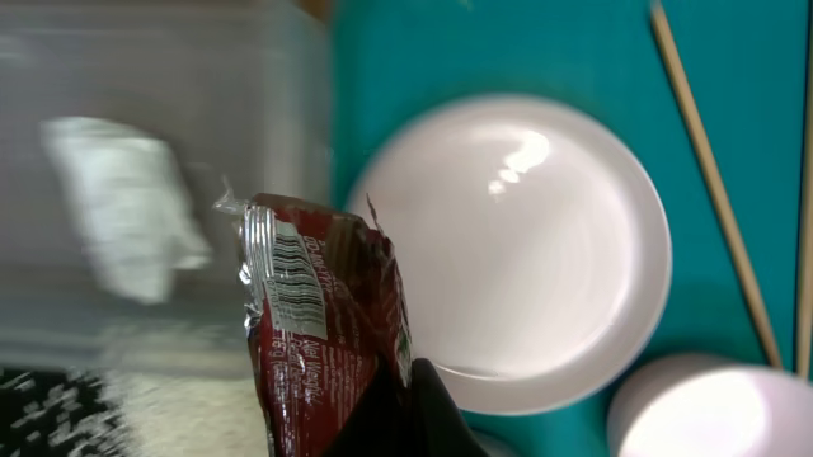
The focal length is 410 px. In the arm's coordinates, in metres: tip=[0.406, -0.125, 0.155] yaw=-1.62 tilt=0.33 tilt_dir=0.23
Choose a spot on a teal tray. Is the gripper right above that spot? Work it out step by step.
Teal tray: pixel (427, 51)
Going straight down, the gripper lands at: (431, 248)
Offset right in the image ≈ -0.005 m
Offset up in the image ≈ 0.119 m
Image right, in the arm's axes = (cos(yaw), sin(yaw)) = (cos(-1.62), sin(-1.62)) = (-0.049, -0.999)
Image up, in the arm's axes = (-sin(yaw), cos(yaw)) = (0.999, -0.049)
Move = offset right · image right + offset up · image up = -0.005 · (-0.049, -0.999) + 0.119 · (0.999, -0.049) = (0.119, -0.001) m
Goal = tip + move = (0.406, -0.125) + (0.119, -0.001) = (0.525, -0.126) m
Distance to move = √(0.119² + (-0.001)²) = 0.119 m
Lined up (within 0.02 m)? 0.119 ≥ 0.02, so no
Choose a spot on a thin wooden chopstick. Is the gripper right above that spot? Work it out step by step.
Thin wooden chopstick: pixel (665, 38)
Going straight down, the gripper lands at: (431, 248)
Offset right in the image ≈ 0.129 m
Offset up in the image ≈ 0.123 m
Image right, in the arm's axes = (cos(yaw), sin(yaw)) = (cos(-1.62), sin(-1.62)) = (-0.049, -0.999)
Image up, in the arm's axes = (-sin(yaw), cos(yaw)) = (0.999, -0.049)
Move = offset right · image right + offset up · image up = 0.129 · (-0.049, -0.999) + 0.123 · (0.999, -0.049) = (0.117, -0.135) m
Goal = tip + move = (0.406, -0.125) + (0.117, -0.135) = (0.523, -0.260) m
Distance to move = √(0.117² + (-0.135)²) = 0.179 m
Lined up (within 0.02 m)? 0.179 ≥ 0.02, so no
